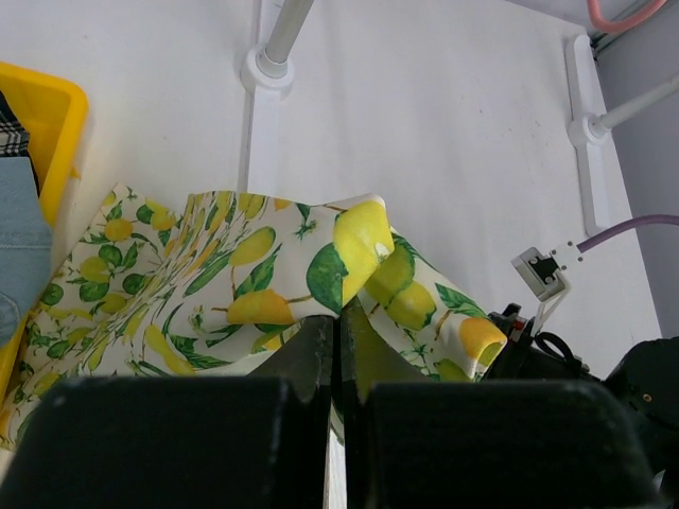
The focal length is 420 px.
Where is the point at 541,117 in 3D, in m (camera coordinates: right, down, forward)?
(0.315, -0.207, 0.644)

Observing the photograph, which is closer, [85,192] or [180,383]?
[180,383]

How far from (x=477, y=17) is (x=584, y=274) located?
1.387 feet

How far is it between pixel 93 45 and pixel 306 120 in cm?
22.1

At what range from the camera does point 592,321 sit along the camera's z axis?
0.575 m

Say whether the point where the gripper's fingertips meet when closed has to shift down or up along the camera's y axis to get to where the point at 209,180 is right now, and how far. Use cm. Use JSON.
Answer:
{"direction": "up", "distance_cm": 8.7}

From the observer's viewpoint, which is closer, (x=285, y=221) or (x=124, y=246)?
(x=285, y=221)

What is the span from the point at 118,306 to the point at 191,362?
0.253 meters

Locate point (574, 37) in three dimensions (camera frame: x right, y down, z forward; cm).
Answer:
(40.3, -36.2, 70.4)

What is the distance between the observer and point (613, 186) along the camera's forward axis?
670mm

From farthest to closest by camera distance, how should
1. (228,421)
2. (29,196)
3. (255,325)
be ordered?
(29,196)
(255,325)
(228,421)

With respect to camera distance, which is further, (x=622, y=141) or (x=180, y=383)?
(x=622, y=141)

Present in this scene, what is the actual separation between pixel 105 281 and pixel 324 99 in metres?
0.305

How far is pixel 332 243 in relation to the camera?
0.408 ft

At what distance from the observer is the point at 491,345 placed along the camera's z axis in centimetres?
11.9

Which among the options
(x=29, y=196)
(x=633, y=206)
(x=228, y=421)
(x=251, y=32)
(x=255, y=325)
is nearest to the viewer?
(x=228, y=421)

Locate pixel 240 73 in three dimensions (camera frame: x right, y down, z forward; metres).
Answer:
(-0.108, -0.193, 0.456)

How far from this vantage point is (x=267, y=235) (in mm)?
143

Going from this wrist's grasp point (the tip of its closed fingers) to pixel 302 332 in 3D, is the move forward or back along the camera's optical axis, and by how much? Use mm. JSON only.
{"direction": "back", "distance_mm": 42}

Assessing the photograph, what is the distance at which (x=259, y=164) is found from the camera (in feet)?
1.366

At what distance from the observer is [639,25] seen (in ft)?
2.435

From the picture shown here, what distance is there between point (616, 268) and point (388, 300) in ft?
2.083

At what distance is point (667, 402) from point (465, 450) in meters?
0.301

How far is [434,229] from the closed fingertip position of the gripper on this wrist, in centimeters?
37.1

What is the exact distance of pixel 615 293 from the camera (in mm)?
610

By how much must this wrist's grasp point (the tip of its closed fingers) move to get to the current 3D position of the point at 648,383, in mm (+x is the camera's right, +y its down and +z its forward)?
(197, 67, 107)

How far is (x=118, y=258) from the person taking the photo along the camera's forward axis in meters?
0.367
